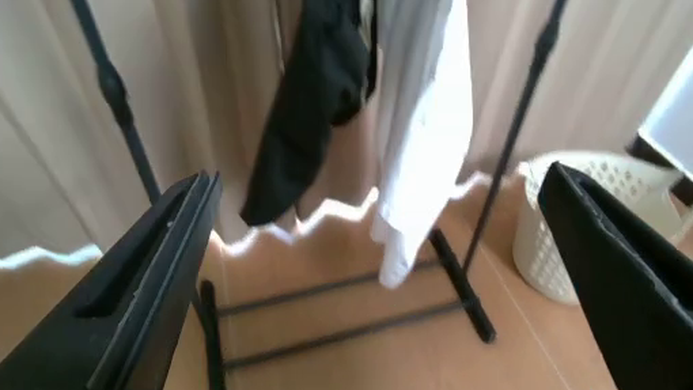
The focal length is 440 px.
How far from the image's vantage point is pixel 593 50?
129.1cm

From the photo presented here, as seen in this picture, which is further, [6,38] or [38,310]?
[38,310]

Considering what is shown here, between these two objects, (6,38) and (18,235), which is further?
(18,235)

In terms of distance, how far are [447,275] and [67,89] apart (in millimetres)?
1149

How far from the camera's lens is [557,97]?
4.561 feet

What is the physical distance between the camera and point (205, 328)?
1.235 m

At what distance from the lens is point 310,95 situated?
0.597 meters

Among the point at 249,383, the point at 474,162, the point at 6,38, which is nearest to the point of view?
the point at 6,38

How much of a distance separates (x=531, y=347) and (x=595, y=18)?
94.3cm

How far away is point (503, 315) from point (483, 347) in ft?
0.436

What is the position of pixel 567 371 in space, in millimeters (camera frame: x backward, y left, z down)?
(-1187, -609, 488)

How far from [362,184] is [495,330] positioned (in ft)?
2.051

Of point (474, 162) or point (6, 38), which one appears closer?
point (6, 38)

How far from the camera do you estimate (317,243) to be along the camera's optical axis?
1.504m

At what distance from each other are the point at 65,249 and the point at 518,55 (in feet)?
4.713

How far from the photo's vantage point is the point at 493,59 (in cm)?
123.1

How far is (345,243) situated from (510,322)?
1.891 ft

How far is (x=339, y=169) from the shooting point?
142.8 cm

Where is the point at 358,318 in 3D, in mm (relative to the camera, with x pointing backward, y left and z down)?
(-1286, -33, 365)

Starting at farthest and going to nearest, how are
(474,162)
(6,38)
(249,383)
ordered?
(474,162) → (249,383) → (6,38)

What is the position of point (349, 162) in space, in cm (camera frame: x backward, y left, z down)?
(-141.1, -1.0, -10.5)

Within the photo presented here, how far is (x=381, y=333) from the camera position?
4.145 ft

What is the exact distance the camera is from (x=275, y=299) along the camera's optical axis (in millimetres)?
1322
